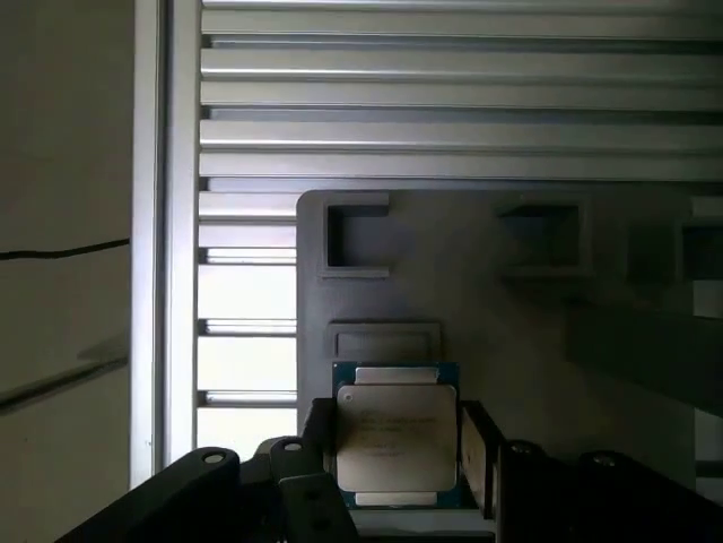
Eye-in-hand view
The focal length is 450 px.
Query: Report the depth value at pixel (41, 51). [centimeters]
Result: roughly 106.2 centimeters
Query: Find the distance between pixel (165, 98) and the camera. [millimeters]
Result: roughly 250 millimeters
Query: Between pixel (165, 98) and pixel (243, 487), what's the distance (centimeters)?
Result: roughly 22.6 centimeters
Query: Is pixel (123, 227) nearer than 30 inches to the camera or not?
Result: nope
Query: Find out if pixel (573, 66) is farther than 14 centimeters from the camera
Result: yep
